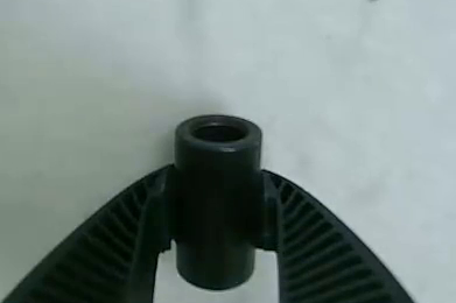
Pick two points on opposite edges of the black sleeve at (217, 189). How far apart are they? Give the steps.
Actual size ≈ 4.4 cm
Opposite edges: (217, 114), (217, 289)
Size in the image = 289 - 114 = 175 px
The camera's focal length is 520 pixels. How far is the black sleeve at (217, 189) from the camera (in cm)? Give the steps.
Depth = focal length · actual size / size in the image = 520 · 4.4 / 175 = 13.1 cm
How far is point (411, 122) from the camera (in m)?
0.155
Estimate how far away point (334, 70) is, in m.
0.147
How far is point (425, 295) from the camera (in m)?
0.175
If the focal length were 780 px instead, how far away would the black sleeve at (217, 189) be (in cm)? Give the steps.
Depth = focal length · actual size / size in the image = 780 · 4.4 / 175 = 19.6 cm
